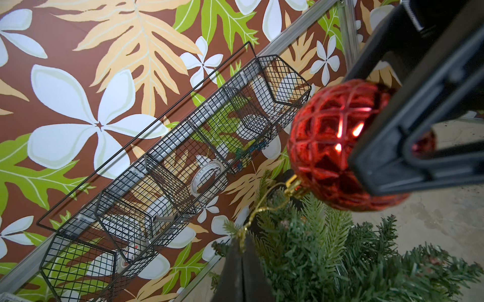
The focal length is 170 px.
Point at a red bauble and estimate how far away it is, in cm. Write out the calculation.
Location: (330, 123)
Opposite edges: (334, 86), (354, 210)
Apparent span = sqrt((354 - 334)^2 + (210 - 86)^2) = 126 px
Actual span ≈ 4.9 cm
Distance from the camera = focal length * actual span / apparent span = 170 * 4.9 / 126 = 6.6 cm
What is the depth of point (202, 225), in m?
0.54
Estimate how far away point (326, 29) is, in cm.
54.2
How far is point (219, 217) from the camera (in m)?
0.57
